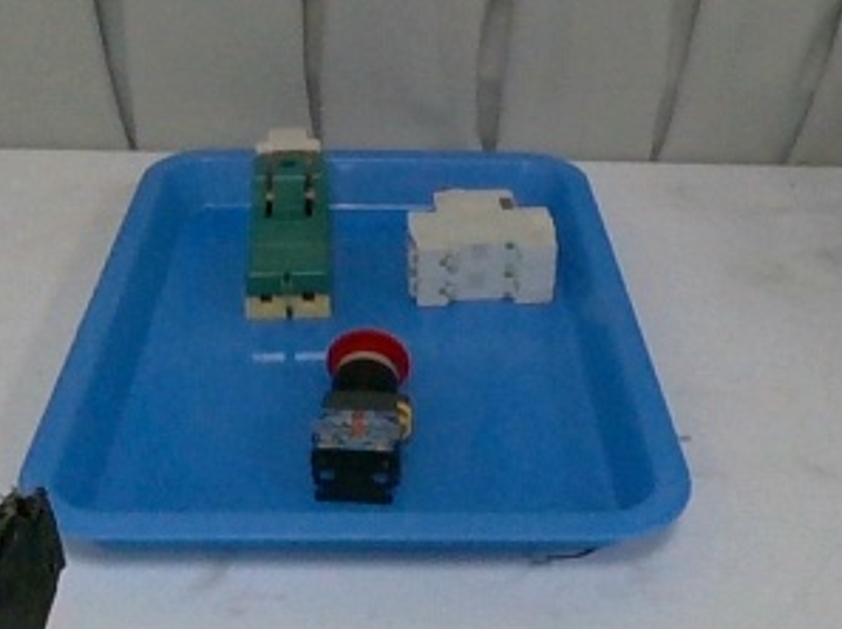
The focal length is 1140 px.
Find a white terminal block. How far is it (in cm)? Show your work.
Pixel: (474, 245)
Opposite edges: (409, 247), (557, 247)
Apparent size = 557 - 409 = 148 px
Real size ~ 7.8 cm
Distance = focal length * real size / apparent size = 1140 * 7.8 / 148 = 60.1 cm
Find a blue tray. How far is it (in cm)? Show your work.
Pixel: (174, 434)
Opposite edges: (74, 345), (644, 356)
Apparent size = sqrt((644 - 74)**2 + (356 - 345)**2) = 570 px
Real size ~ 25.8 cm
Distance = focal length * real size / apparent size = 1140 * 25.8 / 570 = 51.6 cm
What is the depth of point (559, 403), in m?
0.536
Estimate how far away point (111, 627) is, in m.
0.419
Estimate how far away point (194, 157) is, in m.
0.688
